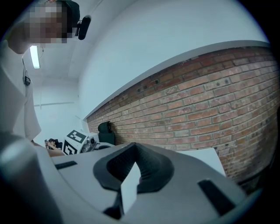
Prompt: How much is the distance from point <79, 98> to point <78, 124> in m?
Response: Approximately 0.928 metres.

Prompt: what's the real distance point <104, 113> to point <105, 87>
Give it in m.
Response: Approximately 0.536 metres.

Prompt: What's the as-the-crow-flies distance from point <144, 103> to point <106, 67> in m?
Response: Approximately 0.678 metres.

